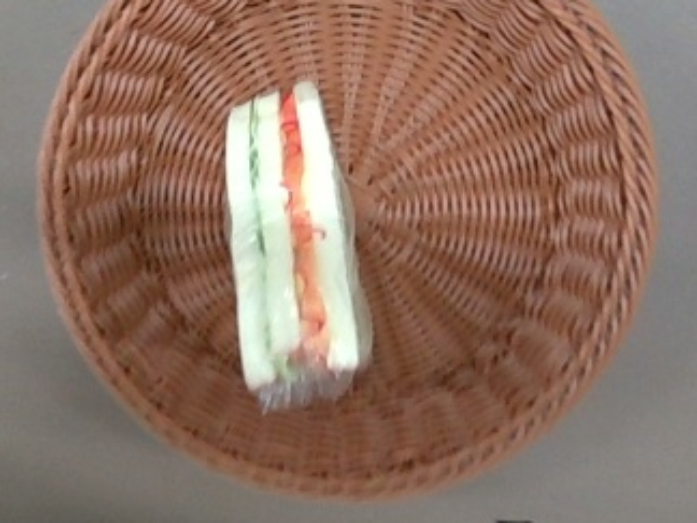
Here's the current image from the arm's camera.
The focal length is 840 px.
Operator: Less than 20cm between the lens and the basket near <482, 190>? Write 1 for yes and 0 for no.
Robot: 0
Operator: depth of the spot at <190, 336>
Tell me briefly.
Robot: About 45.5cm from the camera.
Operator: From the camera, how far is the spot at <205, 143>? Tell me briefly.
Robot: 43.1cm.
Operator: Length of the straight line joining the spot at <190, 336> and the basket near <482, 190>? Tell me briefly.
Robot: Just about 17.5cm.
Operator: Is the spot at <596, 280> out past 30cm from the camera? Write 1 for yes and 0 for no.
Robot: 1
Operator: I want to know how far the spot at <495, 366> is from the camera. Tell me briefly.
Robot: 44.3cm or so.
